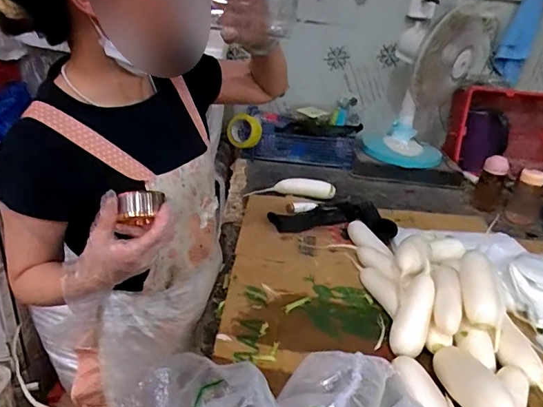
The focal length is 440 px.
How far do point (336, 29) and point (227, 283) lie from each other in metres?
1.021

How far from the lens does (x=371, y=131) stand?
1.806 meters

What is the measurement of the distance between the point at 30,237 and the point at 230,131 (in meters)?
0.919

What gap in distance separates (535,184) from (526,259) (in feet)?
1.421

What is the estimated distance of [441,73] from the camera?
1427mm

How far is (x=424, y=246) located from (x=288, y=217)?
1.261 ft

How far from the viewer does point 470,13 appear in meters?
1.285

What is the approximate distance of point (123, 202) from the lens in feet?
1.811

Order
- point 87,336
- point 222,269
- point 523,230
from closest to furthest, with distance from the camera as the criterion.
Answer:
point 87,336, point 222,269, point 523,230

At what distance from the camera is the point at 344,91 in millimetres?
1711

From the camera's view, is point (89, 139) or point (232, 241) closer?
point (89, 139)

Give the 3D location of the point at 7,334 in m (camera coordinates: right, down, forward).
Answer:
(-0.800, 0.398, 1.329)

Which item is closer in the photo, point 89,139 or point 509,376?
point 89,139

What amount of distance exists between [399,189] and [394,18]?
604 mm

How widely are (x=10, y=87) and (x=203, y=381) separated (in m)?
1.133

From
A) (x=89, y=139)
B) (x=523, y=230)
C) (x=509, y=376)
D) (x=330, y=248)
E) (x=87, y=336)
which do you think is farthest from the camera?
(x=523, y=230)

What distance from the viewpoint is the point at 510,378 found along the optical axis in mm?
704

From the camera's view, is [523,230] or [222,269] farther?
[523,230]

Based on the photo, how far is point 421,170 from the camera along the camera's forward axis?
1.506 meters

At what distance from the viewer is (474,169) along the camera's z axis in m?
1.696

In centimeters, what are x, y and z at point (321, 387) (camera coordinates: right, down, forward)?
(6.8, 25.3, 62.0)

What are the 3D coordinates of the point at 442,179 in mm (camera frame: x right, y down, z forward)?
(574, -82, 1508)

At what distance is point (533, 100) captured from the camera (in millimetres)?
1615
